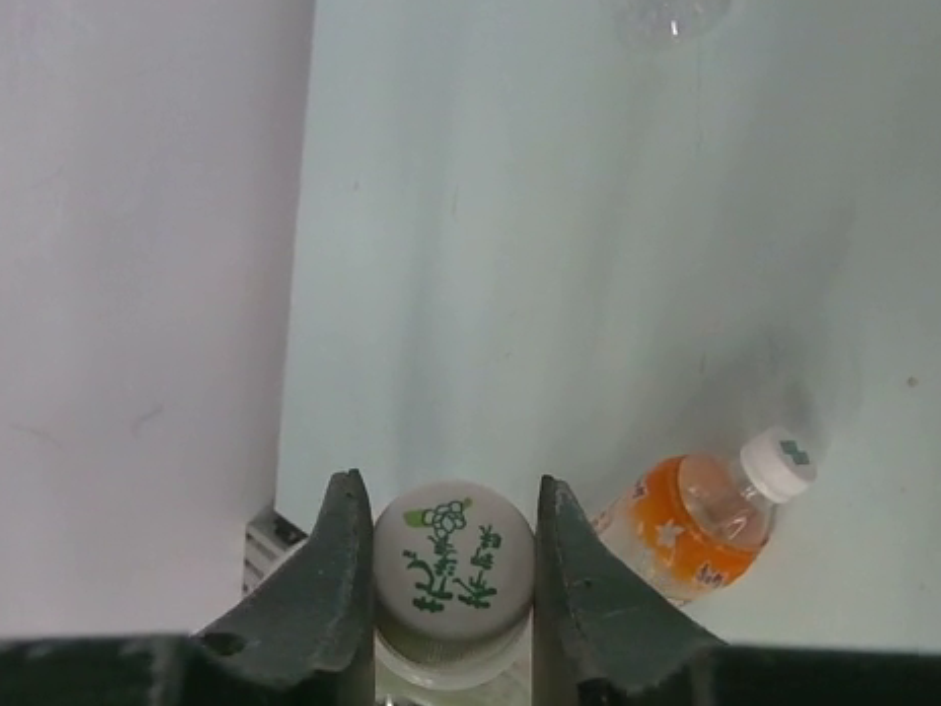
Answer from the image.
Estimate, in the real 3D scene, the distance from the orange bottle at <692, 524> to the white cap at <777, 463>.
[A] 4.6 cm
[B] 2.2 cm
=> A
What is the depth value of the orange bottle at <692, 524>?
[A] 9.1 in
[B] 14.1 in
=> B
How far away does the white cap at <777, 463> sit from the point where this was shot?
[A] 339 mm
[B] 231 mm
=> A
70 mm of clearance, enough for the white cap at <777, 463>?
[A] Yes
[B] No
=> A
